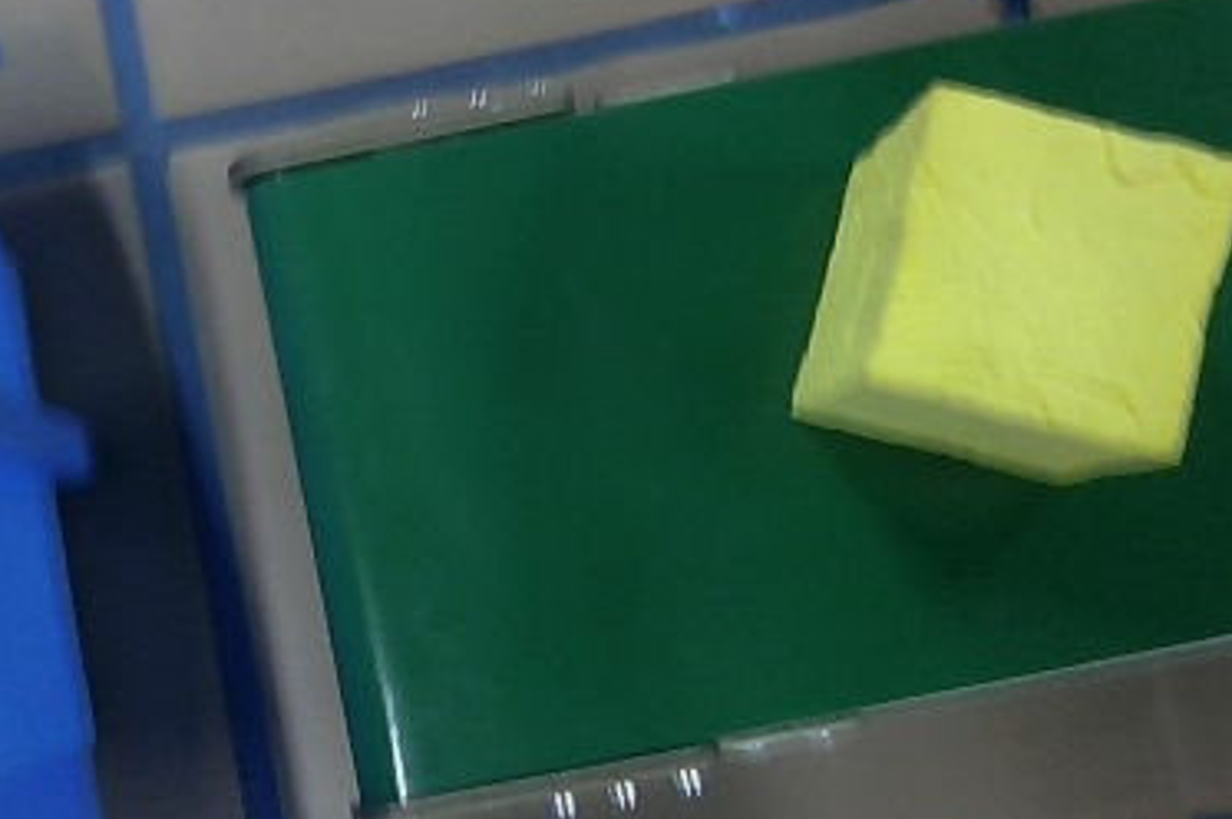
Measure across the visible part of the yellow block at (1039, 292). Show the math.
Actual size ≈ 7.7 cm
Opposite edges: (833, 241), (1205, 334)
Size in pixels = sqrt((1205 - 833)^2 + (334 - 241)^2) = 383 px
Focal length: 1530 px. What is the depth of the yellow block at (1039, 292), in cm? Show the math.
Depth = focal length * actual size / size in pixels = 1530 * 7.7 / 383 = 30.8 cm
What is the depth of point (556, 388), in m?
0.344
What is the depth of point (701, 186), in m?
0.346
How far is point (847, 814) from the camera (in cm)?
39.9
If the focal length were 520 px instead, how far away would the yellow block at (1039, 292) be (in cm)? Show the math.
Depth = focal length * actual size / size in pixels = 520 * 7.7 / 383 = 10.5 cm
